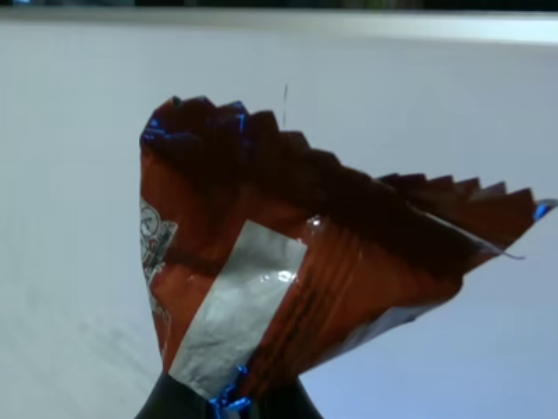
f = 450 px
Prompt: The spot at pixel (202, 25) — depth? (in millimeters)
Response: 253

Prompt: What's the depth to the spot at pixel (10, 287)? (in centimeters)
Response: 34.8

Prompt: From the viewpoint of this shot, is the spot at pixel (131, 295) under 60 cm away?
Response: Yes.

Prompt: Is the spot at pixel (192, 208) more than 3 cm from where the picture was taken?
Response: Yes.

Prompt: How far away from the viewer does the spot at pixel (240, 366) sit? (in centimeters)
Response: 6.7

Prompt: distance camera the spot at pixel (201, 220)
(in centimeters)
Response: 7.3

